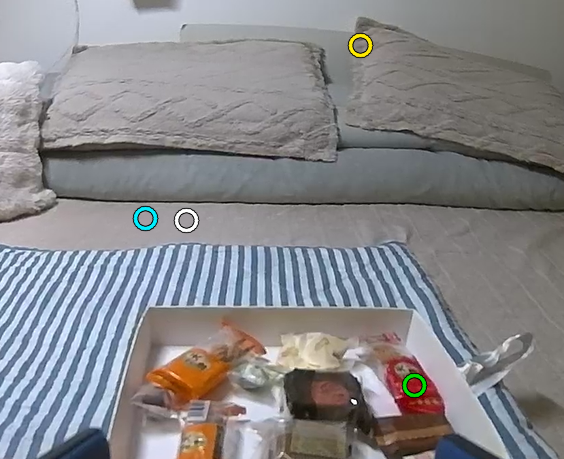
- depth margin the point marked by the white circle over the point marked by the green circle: 55.1cm
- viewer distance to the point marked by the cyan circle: 105.0cm
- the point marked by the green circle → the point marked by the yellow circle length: 115.6cm
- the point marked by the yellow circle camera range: 140.4cm
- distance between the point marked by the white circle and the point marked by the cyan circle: 9.1cm
